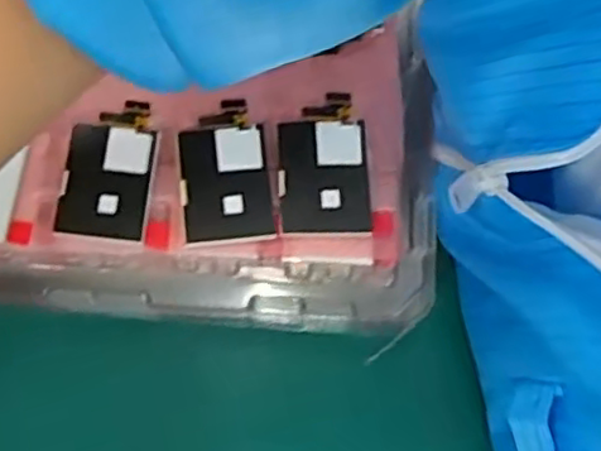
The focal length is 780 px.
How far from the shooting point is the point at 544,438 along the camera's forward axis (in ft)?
0.913

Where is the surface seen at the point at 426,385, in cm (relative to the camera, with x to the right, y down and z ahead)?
(5.6, 7.2, 37.1)

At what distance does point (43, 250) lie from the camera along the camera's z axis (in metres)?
0.297

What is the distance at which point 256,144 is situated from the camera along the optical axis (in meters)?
0.310

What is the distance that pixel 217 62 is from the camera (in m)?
0.228

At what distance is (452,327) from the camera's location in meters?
0.379

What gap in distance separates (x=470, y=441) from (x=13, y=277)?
208mm

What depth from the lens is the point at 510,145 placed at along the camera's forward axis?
0.244m

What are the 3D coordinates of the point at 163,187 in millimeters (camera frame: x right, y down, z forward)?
(-55, -15, 307)

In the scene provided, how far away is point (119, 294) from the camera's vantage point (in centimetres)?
30.3

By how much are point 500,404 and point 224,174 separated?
136mm

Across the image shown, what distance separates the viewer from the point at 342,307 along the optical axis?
0.307m

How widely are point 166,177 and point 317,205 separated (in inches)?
2.40

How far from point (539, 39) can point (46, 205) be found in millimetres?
188

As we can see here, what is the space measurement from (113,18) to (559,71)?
125mm

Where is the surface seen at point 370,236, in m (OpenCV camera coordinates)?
(0.026, 0.004, 0.306)

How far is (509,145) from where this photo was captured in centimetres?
24.4
